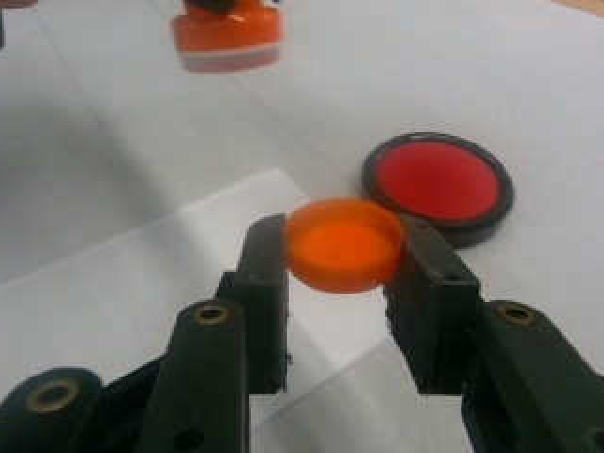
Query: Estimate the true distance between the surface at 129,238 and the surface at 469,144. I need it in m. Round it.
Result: About 0.17 m apart.
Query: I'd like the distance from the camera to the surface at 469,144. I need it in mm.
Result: It's about 203 mm away.
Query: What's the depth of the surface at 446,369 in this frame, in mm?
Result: I'd estimate 76 mm.
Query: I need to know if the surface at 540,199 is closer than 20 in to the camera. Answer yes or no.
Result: Yes.
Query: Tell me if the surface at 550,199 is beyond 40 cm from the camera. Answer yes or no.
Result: No.
